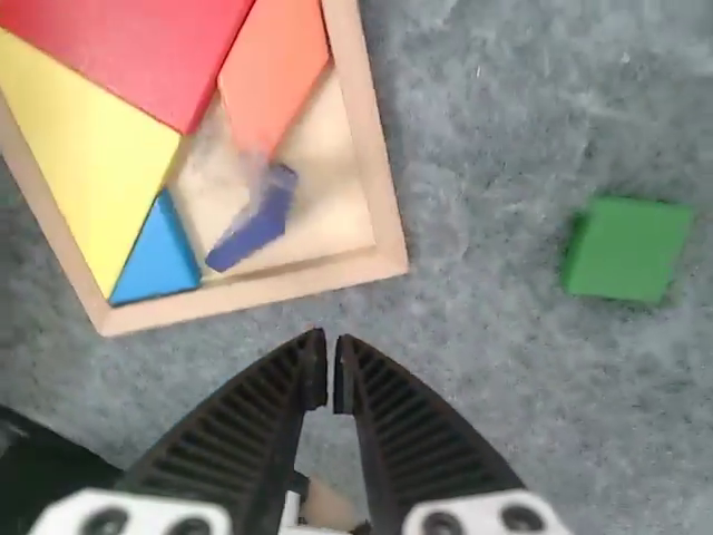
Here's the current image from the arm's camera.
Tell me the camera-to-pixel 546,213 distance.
18.3 centimetres

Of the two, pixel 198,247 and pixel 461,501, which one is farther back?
Pixel 198,247

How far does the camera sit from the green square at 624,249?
18.0 centimetres

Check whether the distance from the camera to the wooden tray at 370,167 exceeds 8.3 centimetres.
Yes

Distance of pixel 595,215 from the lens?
17.6 centimetres

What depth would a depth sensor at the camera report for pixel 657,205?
17.4 centimetres

